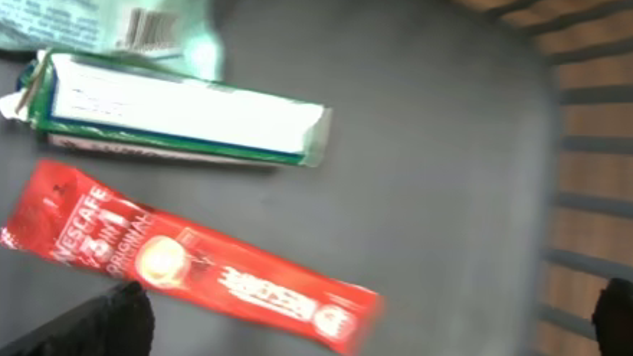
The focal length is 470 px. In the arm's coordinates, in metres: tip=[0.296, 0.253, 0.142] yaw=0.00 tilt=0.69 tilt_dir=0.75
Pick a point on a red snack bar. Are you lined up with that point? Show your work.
Red snack bar: at (76, 224)
Going straight down, the gripper lands at: (223, 215)
Offset right in the image ≈ -0.055 m
Offset up in the image ≈ 0.001 m
Image right, in the arm's axes = (cos(yaw), sin(yaw)) = (cos(0.00), sin(0.00)) = (1.000, 0.000)
Image up, in the arm's axes = (-sin(yaw), cos(yaw)) = (0.000, 1.000)
Move = offset right × image right + offset up × image up = -0.055 × (1.000, 0.000) + 0.001 × (0.000, 1.000) = (-0.055, 0.001) m
New position = tip + move = (0.296, 0.253) + (-0.055, 0.001) = (0.241, 0.254) m
Length of the move = √((-0.055)² + 0.001²) = 0.055 m
Lined up (within 0.02 m)? 0.055 ≥ 0.02, so no
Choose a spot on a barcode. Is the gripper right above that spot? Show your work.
Barcode: at (150, 36)
Going straight down, the gripper lands at: (223, 215)
Offset right in the image ≈ -0.032 m
Offset up in the image ≈ 0.069 m
Image right, in the arm's axes = (cos(yaw), sin(yaw)) = (cos(0.00), sin(0.00)) = (1.000, 0.000)
Image up, in the arm's axes = (-sin(yaw), cos(yaw)) = (0.000, 1.000)
Move = offset right × image right + offset up × image up = -0.032 × (1.000, 0.000) + 0.069 × (0.000, 1.000) = (-0.032, 0.069) m
New position = tip + move = (0.296, 0.253) + (-0.032, 0.069) = (0.264, 0.322) m
Length of the move = √((-0.032)² + 0.069²) = 0.076 m
Lined up (within 0.02 m)? 0.076 ≥ 0.02, so no
